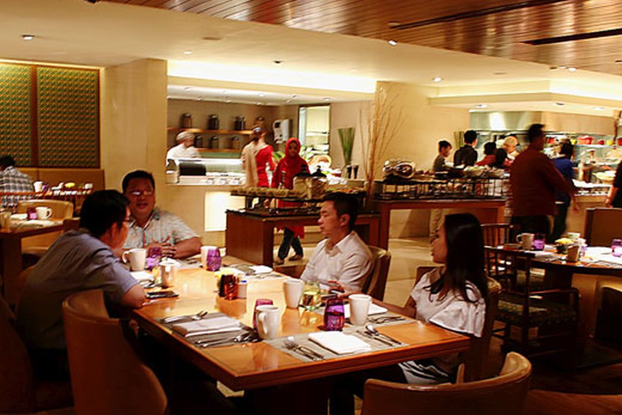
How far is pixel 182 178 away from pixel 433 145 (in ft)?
14.7

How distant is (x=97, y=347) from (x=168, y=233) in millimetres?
2130

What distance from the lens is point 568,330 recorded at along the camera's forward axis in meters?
4.52

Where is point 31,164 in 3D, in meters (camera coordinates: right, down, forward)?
(-4.16, -0.64, 9.55)

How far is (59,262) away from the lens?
270cm

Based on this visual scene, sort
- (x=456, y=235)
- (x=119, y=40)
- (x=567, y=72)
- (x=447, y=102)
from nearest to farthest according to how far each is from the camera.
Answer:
(x=456, y=235)
(x=119, y=40)
(x=567, y=72)
(x=447, y=102)

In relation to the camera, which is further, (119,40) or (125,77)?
(125,77)

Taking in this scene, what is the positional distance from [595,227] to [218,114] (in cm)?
821

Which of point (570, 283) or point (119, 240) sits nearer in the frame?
point (119, 240)

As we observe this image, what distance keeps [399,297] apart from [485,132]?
6.50 meters

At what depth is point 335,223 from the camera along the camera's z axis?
11.9 feet

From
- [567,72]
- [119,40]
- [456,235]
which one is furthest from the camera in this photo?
[567,72]

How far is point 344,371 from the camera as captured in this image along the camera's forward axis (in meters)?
2.12

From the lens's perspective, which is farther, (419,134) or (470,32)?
(419,134)

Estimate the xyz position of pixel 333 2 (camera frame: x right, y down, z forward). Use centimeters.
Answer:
(15, -133, 420)

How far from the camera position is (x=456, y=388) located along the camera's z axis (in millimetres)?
1634

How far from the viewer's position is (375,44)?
6.84 m

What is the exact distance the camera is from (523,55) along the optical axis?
6117 millimetres

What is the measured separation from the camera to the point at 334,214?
363cm

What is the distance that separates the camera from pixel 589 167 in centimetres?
1158

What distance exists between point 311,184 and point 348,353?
3.64m

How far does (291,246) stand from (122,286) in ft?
20.4

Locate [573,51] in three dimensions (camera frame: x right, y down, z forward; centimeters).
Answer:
(231, -137, 572)
